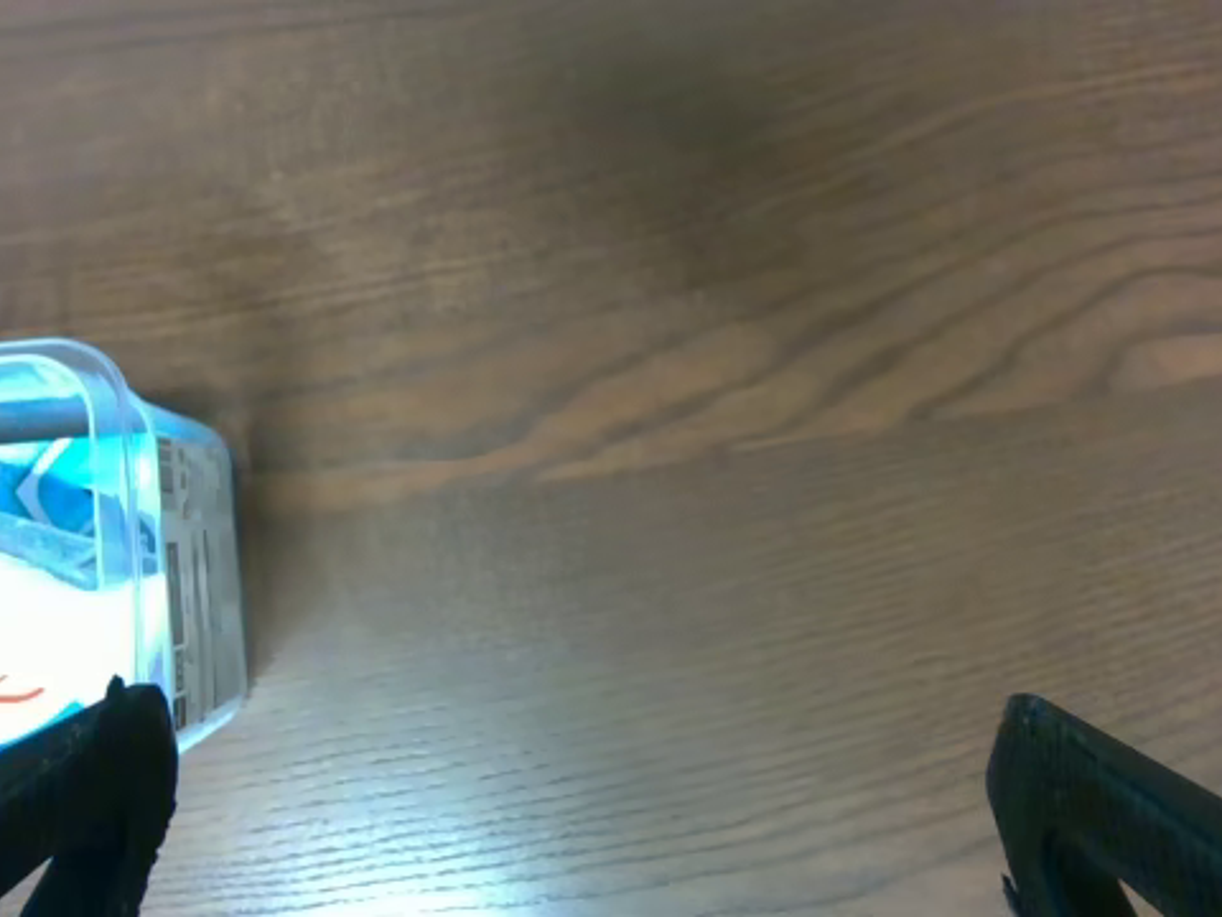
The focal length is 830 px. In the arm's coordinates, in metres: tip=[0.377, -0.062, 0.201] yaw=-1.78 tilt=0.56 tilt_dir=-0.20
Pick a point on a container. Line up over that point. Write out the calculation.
Container: at (8, 429)
Spot straight below the gripper: (586, 624)
Gap right in the image: about -0.193 m
Gap up in the image: about 0.064 m
Image right, in the arm's axes = (cos(yaw), sin(yaw)) = (cos(-1.78), sin(-1.78)) = (-0.208, -0.978)
Image up, in the arm's axes = (-sin(yaw), cos(yaw)) = (0.978, -0.208)
Move = gap right * image right + gap up * image up = -0.193 * (-0.208, -0.978) + 0.064 * (0.978, -0.208) = (0.103, 0.175) m
Goal = tip + move = (0.377, -0.062) + (0.103, 0.175) = (0.480, 0.113) m
Length of the move = sqrt(0.103^2 + 0.175^2) = 0.203 m
Lined up to begin with (within 0.02 m)? 0.203 >= 0.02, so no
